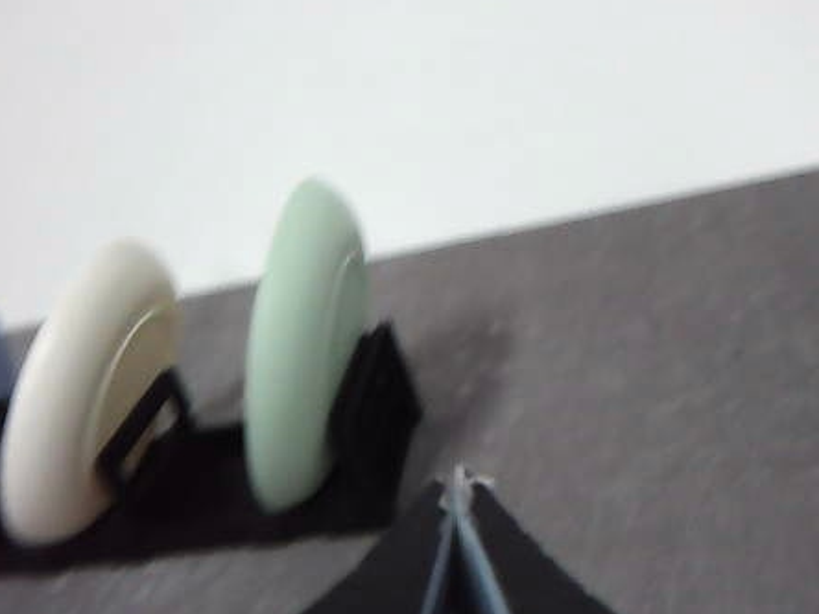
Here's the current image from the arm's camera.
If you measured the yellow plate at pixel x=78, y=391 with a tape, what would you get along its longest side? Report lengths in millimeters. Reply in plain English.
Roughly 177 mm.

